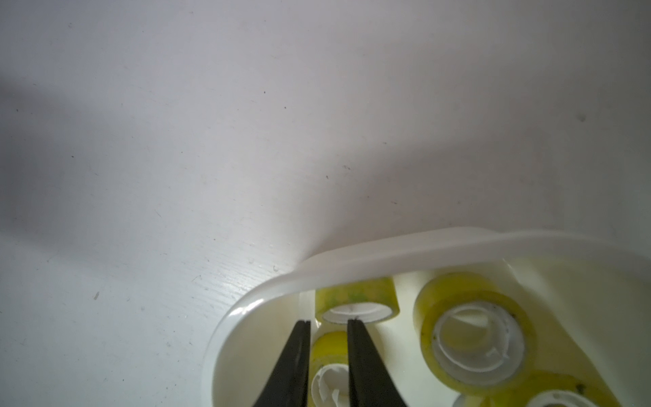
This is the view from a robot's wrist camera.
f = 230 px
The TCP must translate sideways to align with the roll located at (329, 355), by 0.001 meters right.
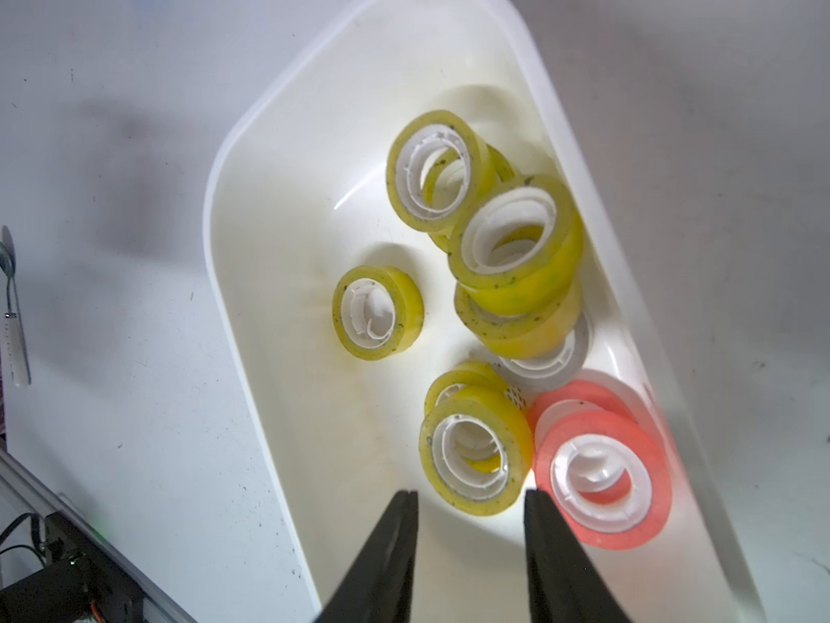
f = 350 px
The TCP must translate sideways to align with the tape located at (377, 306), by 0.053 meters left.
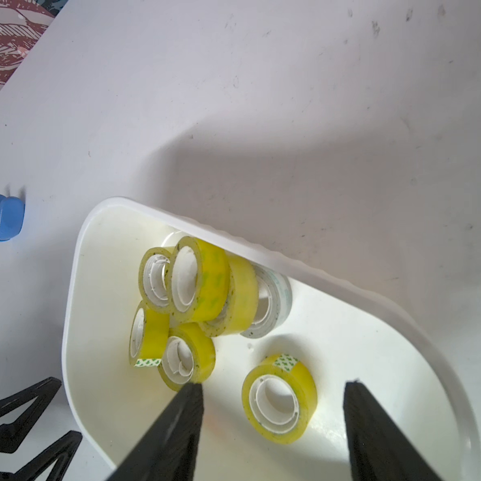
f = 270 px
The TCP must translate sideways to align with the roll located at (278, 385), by 0.005 meters right.
